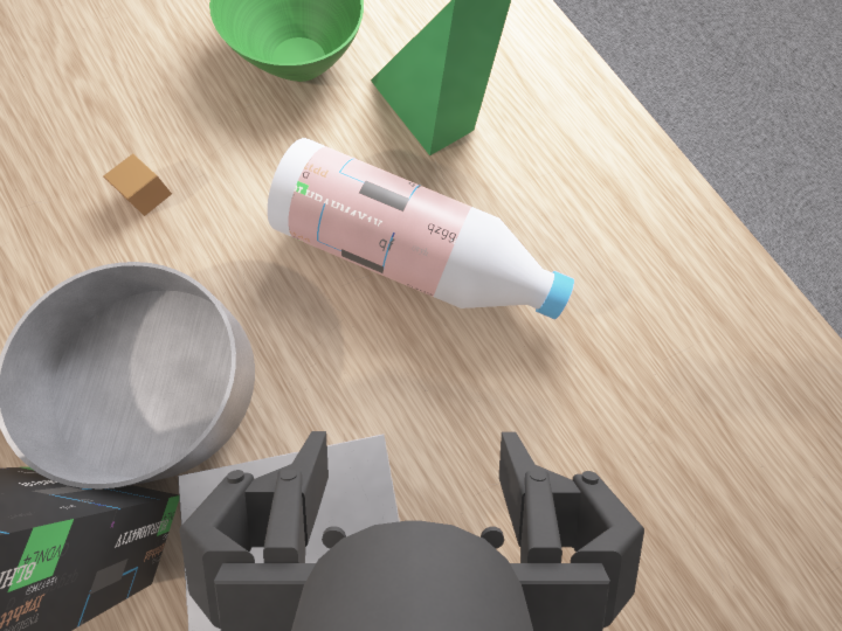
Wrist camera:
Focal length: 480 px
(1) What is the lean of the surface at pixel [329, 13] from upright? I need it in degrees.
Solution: 35
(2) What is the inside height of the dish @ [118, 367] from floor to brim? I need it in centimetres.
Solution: 4.4
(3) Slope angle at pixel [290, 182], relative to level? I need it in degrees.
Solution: 23
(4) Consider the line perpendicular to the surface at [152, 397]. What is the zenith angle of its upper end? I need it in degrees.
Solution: 0
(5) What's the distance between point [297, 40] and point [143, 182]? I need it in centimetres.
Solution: 17.8
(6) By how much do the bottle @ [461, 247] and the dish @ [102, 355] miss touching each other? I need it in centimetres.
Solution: 5.9
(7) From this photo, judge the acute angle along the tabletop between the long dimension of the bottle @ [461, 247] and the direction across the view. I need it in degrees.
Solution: 23
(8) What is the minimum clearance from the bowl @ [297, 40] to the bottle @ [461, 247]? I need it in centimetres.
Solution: 5.6
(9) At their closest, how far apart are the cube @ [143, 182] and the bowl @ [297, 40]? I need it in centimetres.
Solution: 10.1
